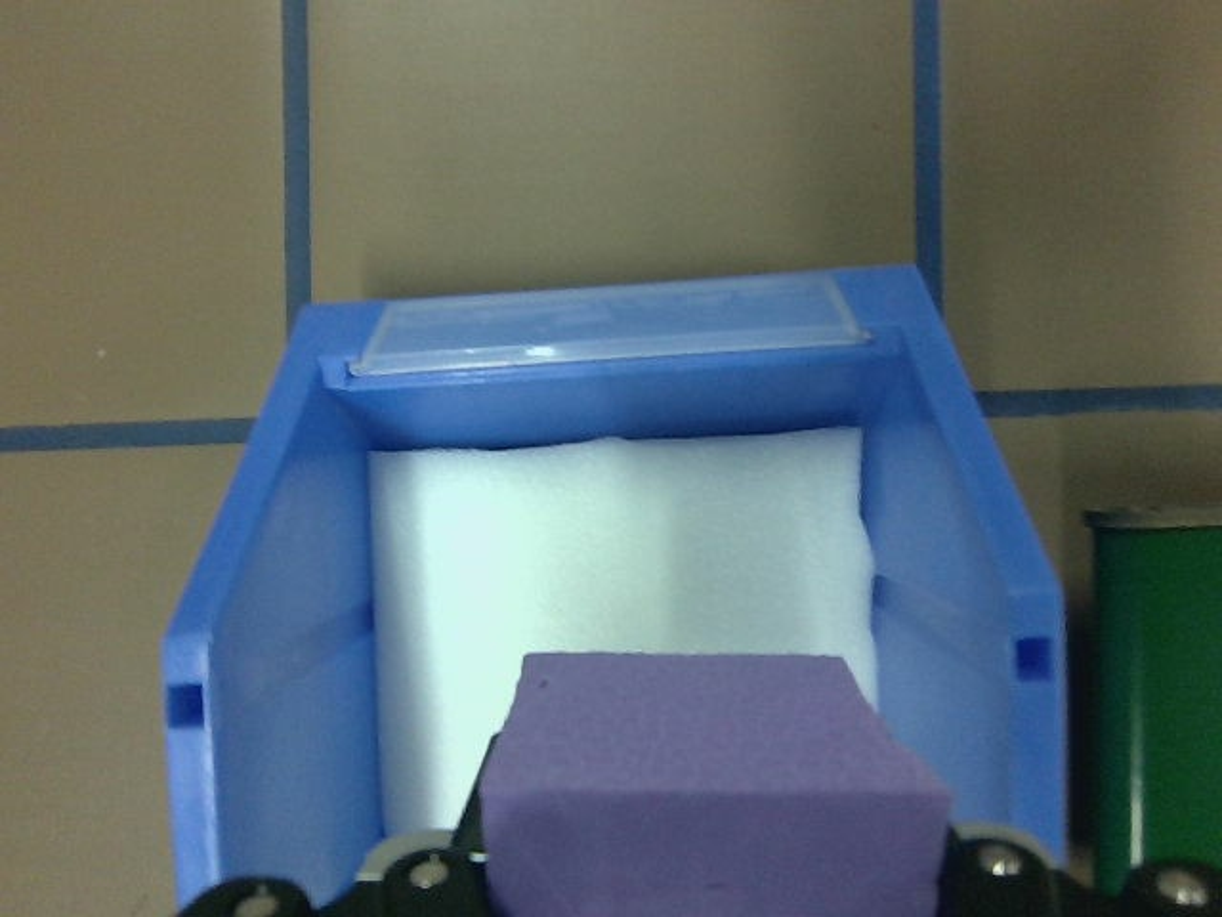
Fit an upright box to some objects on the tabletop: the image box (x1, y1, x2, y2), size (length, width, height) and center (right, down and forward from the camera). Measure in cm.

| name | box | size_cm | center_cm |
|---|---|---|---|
| blue plastic bin | [164, 267, 1065, 902] | [20.1, 17.2, 13.7] | [0.0, 3.3, 26.5] |

